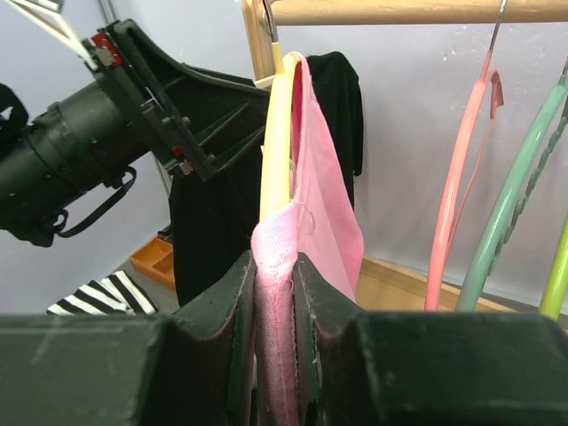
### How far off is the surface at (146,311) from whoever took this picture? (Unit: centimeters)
78.5 cm

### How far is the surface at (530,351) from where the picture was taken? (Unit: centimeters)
3.1 cm

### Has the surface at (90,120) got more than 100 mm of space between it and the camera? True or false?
true

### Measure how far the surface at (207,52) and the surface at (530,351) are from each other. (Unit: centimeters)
85.4 cm

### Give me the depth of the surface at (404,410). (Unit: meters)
0.029 m

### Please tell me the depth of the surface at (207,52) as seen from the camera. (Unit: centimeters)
77.4 cm

